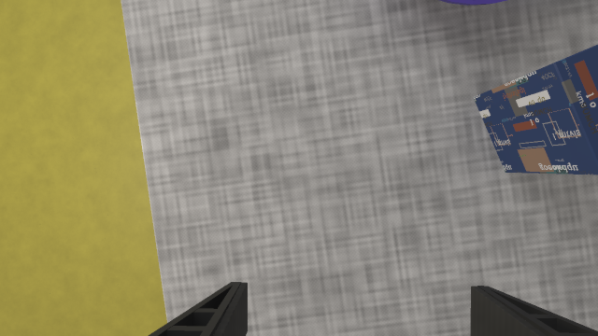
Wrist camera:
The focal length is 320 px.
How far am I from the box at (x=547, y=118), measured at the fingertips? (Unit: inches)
7.6 inches
